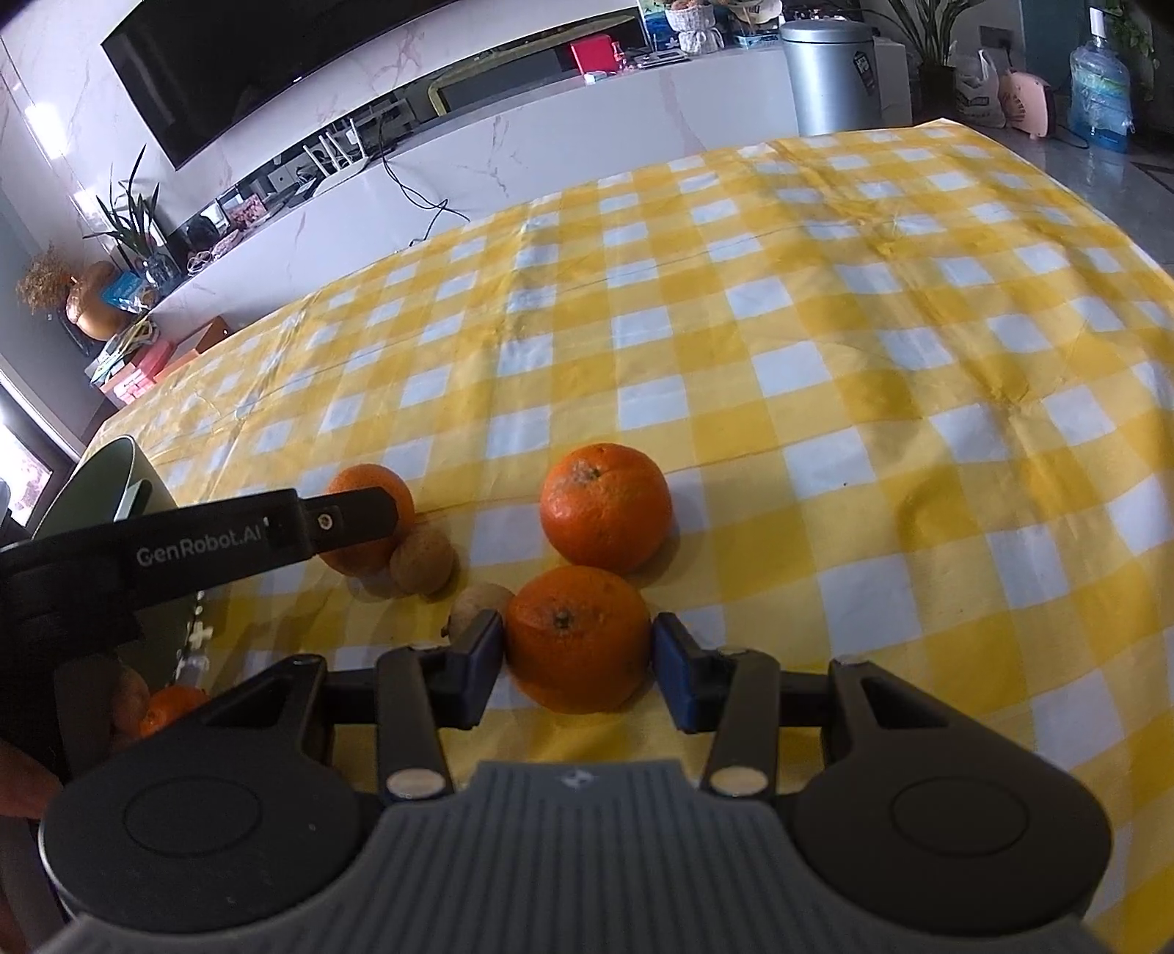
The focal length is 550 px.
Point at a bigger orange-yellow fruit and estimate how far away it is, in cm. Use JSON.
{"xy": [577, 624], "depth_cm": 12.9}
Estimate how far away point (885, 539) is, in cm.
15.9
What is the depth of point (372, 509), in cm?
18.2
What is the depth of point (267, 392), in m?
0.381
